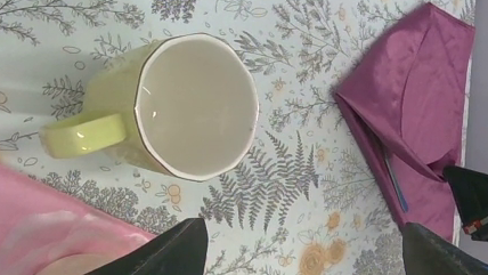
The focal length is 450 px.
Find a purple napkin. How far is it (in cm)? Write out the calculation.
Pixel: (400, 100)
Opposite edges: (389, 207), (410, 14)
Size in pixels = sqrt((410 - 389)**2 + (207 - 14)**2) = 194 px
Actual size ~ 25.4 cm
Depth = focal length * actual size / size in pixels = 450 * 25.4 / 194 = 58.9 cm
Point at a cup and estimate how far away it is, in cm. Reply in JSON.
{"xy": [172, 108], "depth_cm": 32.8}
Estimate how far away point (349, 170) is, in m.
0.538
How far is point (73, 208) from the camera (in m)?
0.299
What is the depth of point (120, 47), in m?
0.331
